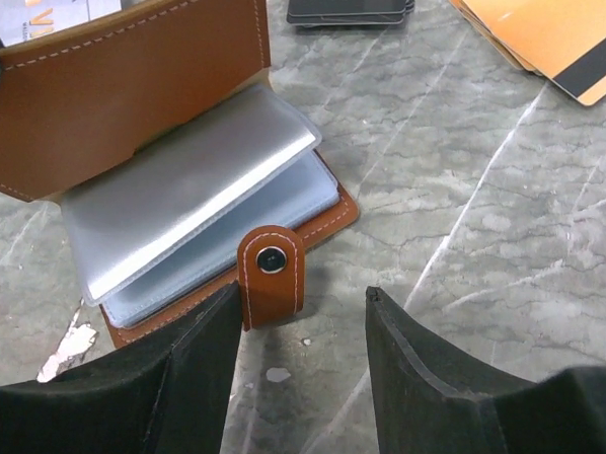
Input: With col = int(2 * x / width), which index would the cover at pixel <84, 91> get, column 1 or column 0?
Output: column 0
Input: Pushing the cover at pixel <84, 91> from its left side in the image, would it travel toward the edge or the middle of the photo?
Output: the middle
Input: If the gripper was sweeping leftward in the camera view to line up with the orange card at pixel <591, 42> and stopped now, which describes its error, overshot or stopped short?
Output: overshot
Input: Of left or right, which half of the picture lacks the orange card at pixel <591, 42>?
Output: left
